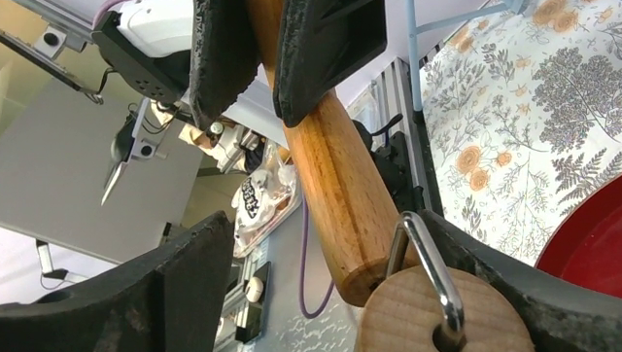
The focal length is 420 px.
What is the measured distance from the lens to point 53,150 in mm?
2213

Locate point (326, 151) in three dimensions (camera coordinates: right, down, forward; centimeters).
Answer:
(0.5, -0.8, 13.4)

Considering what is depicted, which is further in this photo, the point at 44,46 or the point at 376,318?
the point at 44,46

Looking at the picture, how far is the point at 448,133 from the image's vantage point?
60.0cm

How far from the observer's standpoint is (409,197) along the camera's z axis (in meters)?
0.605

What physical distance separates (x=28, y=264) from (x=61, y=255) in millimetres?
284

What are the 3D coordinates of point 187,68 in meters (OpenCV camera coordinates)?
(-0.137, -0.119, 0.465)

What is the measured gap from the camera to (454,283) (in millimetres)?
79

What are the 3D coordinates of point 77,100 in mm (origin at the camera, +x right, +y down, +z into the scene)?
(-1322, -427, 2401)

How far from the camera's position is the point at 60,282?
2.732 m

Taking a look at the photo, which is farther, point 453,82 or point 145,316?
point 453,82

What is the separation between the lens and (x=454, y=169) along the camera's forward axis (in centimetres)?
55.7

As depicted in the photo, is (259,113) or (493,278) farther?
(259,113)

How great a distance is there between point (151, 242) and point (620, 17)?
2.326 meters

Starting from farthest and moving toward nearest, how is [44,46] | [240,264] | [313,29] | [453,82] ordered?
[240,264]
[44,46]
[453,82]
[313,29]

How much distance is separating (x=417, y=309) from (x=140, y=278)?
5.5cm

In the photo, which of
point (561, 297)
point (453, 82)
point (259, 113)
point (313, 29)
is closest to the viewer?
point (561, 297)

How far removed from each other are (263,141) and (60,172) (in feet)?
4.236

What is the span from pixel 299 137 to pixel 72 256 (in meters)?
3.133

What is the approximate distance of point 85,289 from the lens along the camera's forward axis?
0.081 meters

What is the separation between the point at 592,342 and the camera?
5.0 centimetres

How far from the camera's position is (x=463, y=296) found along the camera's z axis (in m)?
0.077

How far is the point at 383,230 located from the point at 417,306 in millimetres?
41
